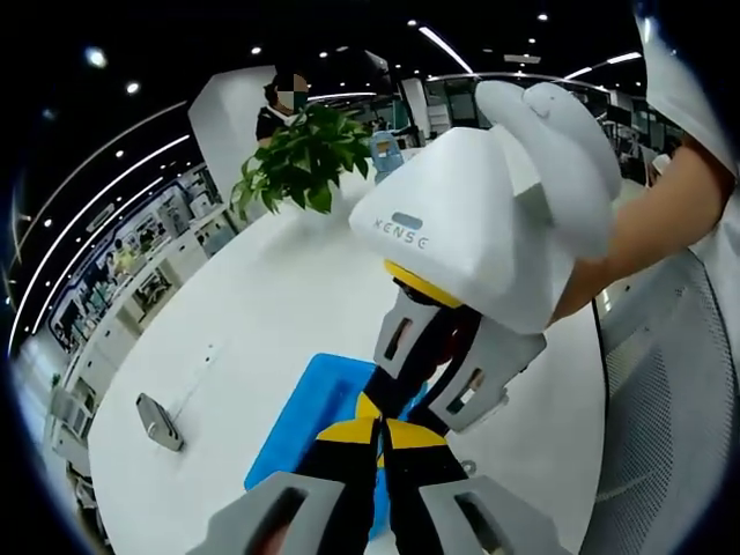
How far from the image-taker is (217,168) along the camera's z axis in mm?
2216

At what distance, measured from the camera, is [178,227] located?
6.713 feet

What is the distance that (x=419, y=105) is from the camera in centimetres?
396.7

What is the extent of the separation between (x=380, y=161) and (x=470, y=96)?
208.53 inches

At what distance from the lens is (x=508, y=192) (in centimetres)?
5.1

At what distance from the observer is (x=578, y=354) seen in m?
0.210

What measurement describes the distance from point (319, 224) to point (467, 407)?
66.3 centimetres

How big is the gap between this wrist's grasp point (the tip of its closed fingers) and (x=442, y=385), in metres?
0.030

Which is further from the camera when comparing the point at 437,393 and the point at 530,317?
the point at 437,393

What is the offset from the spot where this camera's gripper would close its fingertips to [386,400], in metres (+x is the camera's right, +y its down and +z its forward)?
(-0.001, 0.002, 0.019)

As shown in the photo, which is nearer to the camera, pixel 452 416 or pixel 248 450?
pixel 452 416

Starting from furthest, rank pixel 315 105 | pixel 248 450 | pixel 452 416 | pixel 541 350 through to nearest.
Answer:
pixel 315 105
pixel 248 450
pixel 452 416
pixel 541 350

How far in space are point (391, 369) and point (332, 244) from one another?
1.516 ft

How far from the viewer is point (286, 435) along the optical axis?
0.199 metres

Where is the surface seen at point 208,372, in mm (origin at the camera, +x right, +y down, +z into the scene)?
(-313, 134, 343)

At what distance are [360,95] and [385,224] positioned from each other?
5683 millimetres

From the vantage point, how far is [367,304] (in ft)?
1.203

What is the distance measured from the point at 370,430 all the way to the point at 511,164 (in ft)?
0.359

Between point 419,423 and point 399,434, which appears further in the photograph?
point 419,423

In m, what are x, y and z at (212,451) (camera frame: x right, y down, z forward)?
(-0.237, 0.213, 0.227)

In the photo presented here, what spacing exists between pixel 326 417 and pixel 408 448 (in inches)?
7.57

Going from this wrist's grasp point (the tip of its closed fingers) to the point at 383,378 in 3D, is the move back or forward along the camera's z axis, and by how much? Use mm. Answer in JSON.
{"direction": "forward", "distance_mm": 23}

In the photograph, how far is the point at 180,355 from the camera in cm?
40.2

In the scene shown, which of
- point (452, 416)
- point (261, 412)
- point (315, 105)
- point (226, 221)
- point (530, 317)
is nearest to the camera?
point (530, 317)

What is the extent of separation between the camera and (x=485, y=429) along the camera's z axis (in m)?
0.194

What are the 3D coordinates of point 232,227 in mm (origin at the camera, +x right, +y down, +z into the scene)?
(-2188, -1038, 2979)

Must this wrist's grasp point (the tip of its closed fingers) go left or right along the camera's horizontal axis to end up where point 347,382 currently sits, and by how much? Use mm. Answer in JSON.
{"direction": "left", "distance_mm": 43}
